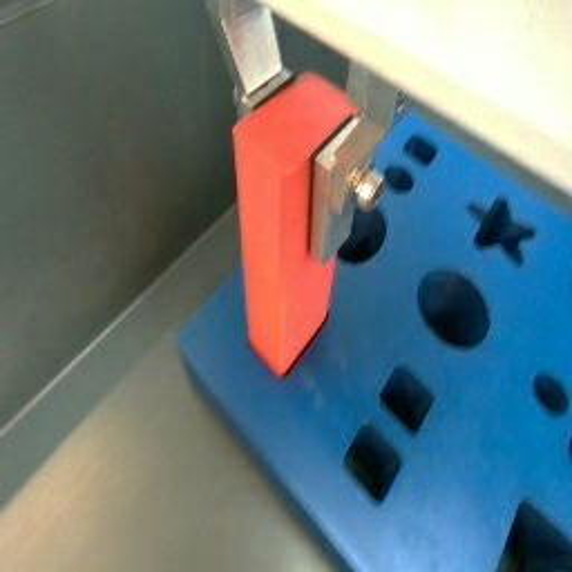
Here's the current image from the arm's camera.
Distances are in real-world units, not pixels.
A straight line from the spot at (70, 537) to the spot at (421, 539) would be 0.191 m long.
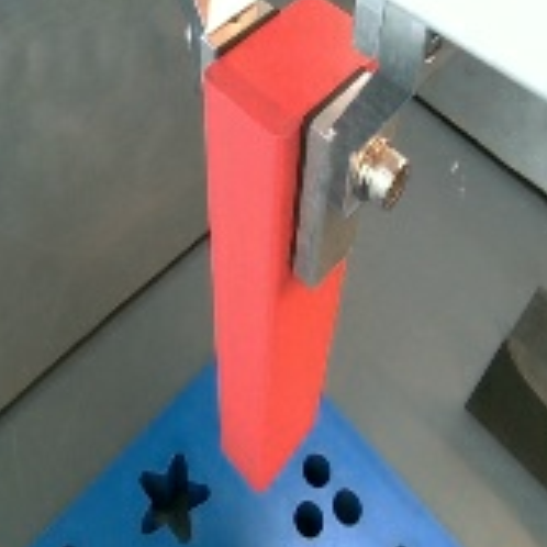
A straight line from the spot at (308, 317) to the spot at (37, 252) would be 0.302 m long.
